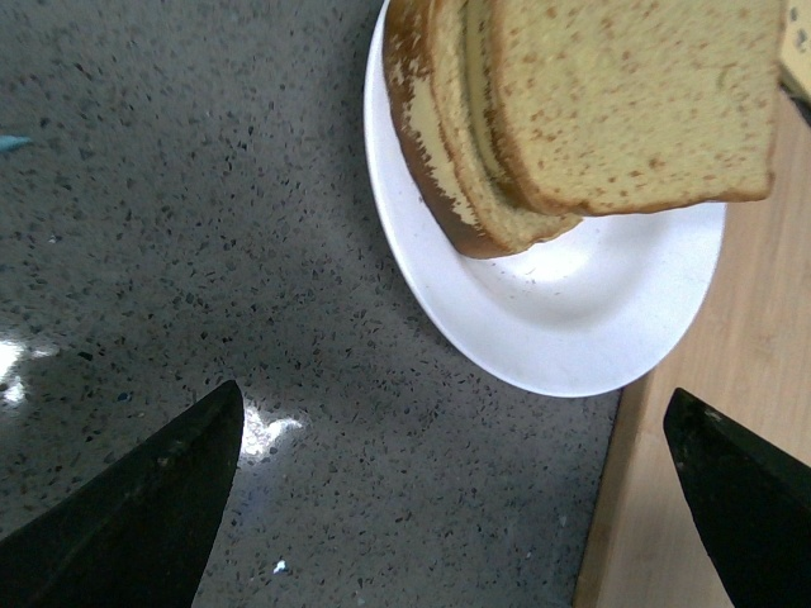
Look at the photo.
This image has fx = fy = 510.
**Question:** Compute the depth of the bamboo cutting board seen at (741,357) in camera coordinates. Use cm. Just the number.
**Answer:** 29.3

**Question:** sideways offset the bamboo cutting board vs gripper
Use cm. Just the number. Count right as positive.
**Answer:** +18.8

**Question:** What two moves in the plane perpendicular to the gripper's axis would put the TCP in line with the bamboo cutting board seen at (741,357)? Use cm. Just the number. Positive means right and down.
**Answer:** (+18.8, +10.0)

